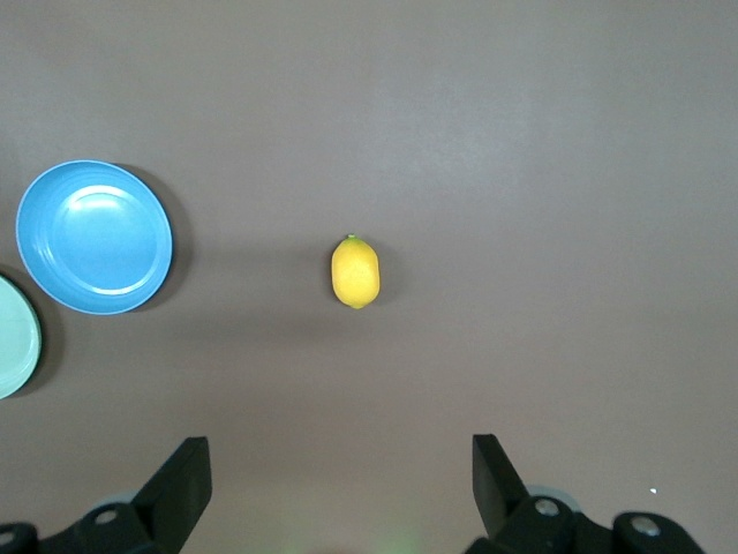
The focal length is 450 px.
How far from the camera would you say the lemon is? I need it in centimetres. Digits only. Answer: 53.9
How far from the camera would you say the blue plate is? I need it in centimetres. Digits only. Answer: 58.7
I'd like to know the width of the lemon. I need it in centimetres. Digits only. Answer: 6.2
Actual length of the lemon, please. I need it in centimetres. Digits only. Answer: 9.1
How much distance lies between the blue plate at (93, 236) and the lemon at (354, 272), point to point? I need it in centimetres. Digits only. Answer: 35.5
